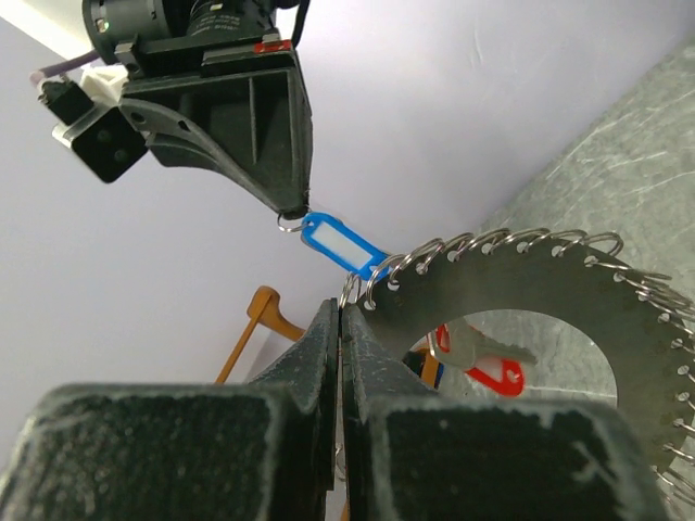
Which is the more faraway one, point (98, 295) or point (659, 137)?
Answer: Point (98, 295).
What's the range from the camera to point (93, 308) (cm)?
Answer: 67.6 cm.
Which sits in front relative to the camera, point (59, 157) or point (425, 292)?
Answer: Point (425, 292).
